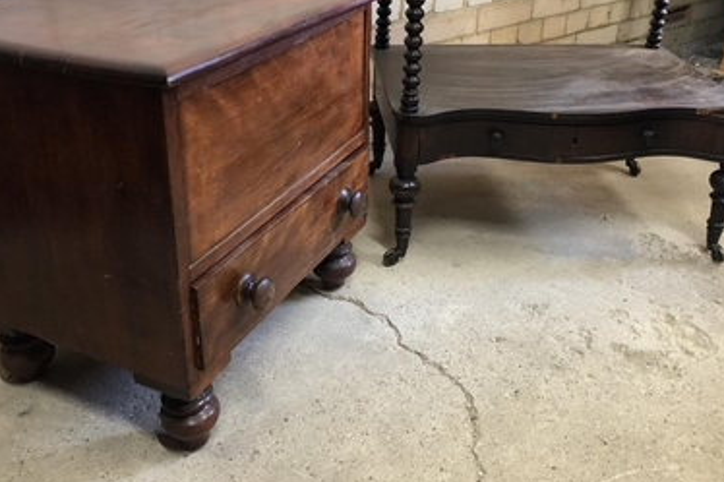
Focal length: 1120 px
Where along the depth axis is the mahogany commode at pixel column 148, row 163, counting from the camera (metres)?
1.297 metres
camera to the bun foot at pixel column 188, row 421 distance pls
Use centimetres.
145.5 centimetres
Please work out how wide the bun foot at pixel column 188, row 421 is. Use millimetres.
84 millimetres
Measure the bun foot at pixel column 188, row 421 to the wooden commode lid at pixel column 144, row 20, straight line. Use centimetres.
51.9 centimetres
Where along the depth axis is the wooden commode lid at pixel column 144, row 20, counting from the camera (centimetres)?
141.1 centimetres
